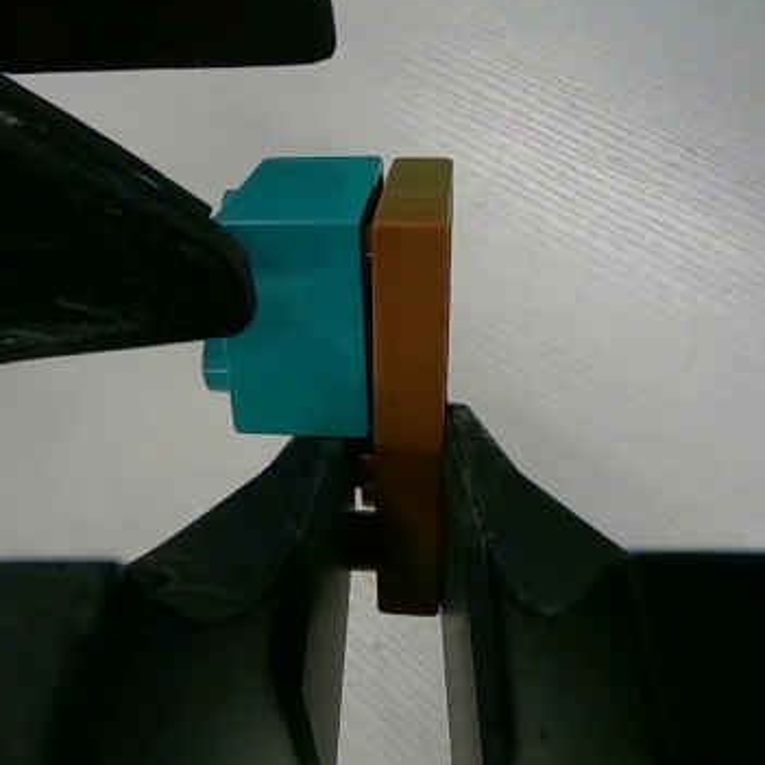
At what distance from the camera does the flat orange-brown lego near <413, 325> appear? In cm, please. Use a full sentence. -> Looking through the camera, the flat orange-brown lego near <413, 325> is about 11.1 centimeters away.
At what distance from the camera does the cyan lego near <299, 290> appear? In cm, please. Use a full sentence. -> Looking through the camera, the cyan lego near <299, 290> is about 11.0 centimeters away.
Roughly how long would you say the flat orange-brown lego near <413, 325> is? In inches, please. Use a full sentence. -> Physically, the flat orange-brown lego near <413, 325> is about 2.7 inches in length.
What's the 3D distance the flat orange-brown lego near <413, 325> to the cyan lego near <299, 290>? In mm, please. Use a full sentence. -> A string stretched from the flat orange-brown lego near <413, 325> to the cyan lego near <299, 290> would measure 15 millimeters.
